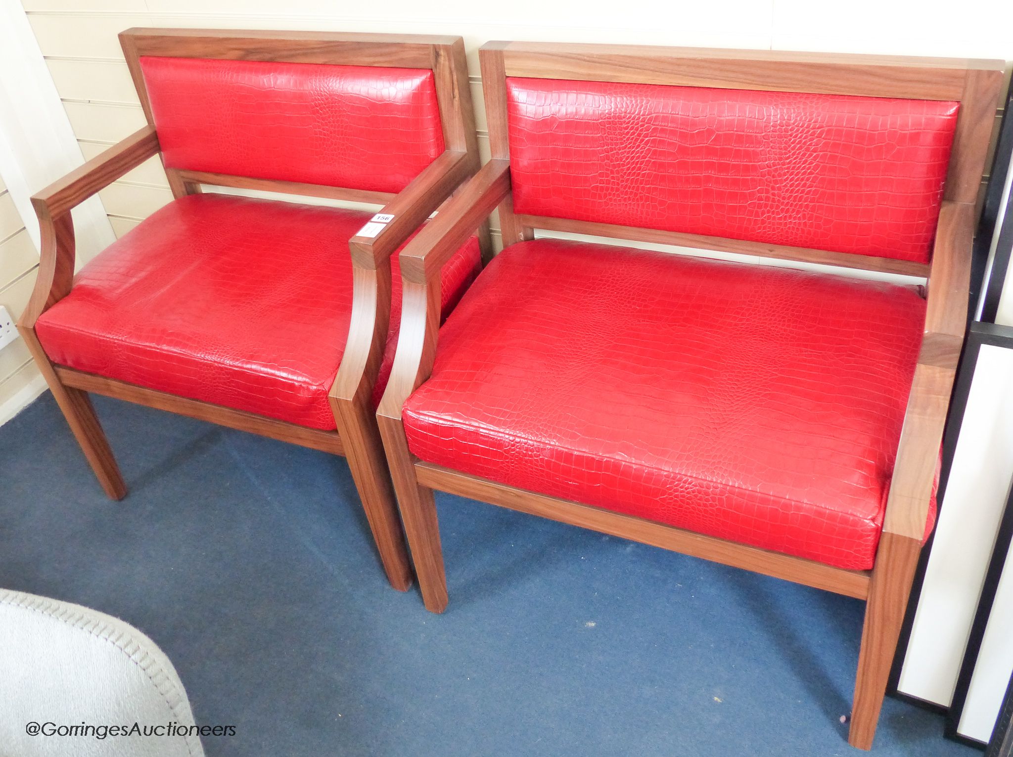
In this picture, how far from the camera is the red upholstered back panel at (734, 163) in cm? Approx. 190 cm.
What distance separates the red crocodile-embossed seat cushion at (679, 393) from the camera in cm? Approx. 176 cm.
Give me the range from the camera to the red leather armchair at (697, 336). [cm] Approx. 186 cm.
